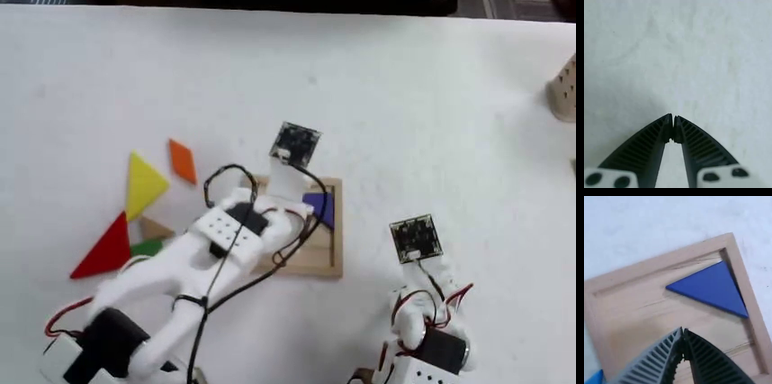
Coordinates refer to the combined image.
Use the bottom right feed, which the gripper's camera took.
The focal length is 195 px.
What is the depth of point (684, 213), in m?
0.154
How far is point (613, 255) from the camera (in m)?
0.146
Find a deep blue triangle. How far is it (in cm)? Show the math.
Pixel: (711, 289)
Edge pixels: (706, 303), (722, 260)
Apparent size = √((722 − 706)² + (303 − 260)²) = 46 px
Actual size ≈ 3.5 cm
Depth = focal length × actual size / apparent size = 195 × 3.5 / 46 = 14.8 cm
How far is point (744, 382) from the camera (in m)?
0.084
